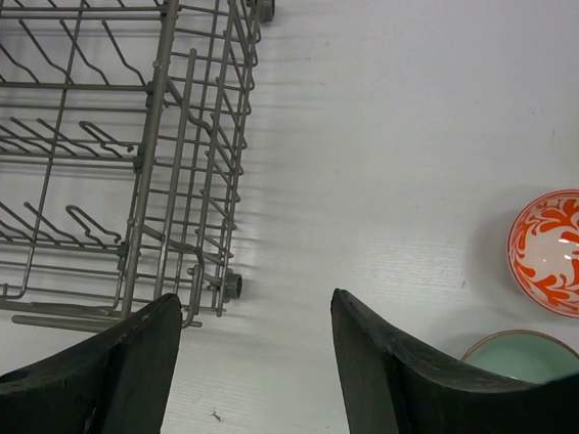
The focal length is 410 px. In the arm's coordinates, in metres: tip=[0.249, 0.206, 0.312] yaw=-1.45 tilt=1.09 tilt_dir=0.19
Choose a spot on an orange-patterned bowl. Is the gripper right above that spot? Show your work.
Orange-patterned bowl: at (550, 246)
Going straight down, the gripper lands at: (303, 324)
Gap right in the picture ≈ 0.245 m
Gap up in the picture ≈ 0.071 m
Picture right, in the arm's axes = (cos(yaw), sin(yaw)) = (cos(-1.45), sin(-1.45)) = (0.121, -0.993)
Picture up, in the arm's axes = (-sin(yaw), cos(yaw)) = (0.993, 0.121)
Move = gap right * picture right + gap up * picture up = 0.245 * (0.121, -0.993) + 0.071 * (0.993, 0.121) = (0.100, -0.235) m
New position = tip + move = (0.249, 0.206) + (0.100, -0.235) = (0.349, -0.029) m
Length of the move = sqrt(0.100^2 + (-0.235)^2) = 0.255 m
Lined up (within 0.02 m)? 0.255 >= 0.02, so no
